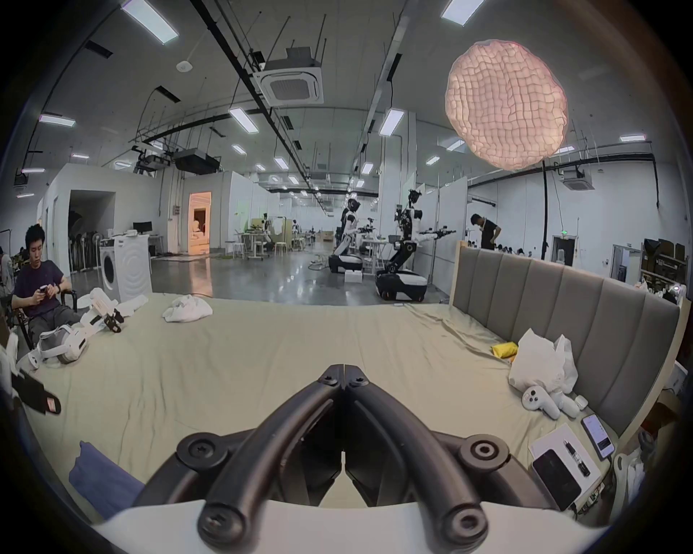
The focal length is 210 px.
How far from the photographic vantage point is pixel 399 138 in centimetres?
520.4

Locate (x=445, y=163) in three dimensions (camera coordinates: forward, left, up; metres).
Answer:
(6.067, -3.538, 4.083)

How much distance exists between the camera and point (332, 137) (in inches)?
233.39

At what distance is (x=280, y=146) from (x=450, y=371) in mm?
7651

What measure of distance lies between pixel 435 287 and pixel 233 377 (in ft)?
11.115

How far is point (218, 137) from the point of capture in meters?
4.871

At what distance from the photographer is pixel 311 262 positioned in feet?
16.864

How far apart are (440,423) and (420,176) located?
7.360 metres

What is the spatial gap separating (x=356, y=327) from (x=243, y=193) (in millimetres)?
7228

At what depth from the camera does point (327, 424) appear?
7.3 centimetres

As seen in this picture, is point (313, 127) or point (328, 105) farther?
point (313, 127)

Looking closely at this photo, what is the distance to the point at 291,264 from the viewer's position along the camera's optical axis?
193.84 inches

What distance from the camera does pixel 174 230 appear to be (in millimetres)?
5287

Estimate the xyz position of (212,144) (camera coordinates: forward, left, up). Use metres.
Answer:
(4.922, 4.469, 4.441)

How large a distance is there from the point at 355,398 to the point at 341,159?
26.291ft

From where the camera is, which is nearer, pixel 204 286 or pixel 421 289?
pixel 421 289

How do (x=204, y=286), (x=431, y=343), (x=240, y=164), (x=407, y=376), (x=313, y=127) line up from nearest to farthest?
(x=407, y=376) → (x=431, y=343) → (x=204, y=286) → (x=313, y=127) → (x=240, y=164)

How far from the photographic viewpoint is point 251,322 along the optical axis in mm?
761

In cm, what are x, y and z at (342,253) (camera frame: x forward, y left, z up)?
(423.6, 9.2, 49.4)

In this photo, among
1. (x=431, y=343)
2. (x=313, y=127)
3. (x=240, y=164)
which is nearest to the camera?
(x=431, y=343)

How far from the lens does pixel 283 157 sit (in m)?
6.309

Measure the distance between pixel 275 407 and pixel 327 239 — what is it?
6.583m

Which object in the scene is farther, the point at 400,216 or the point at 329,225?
the point at 329,225
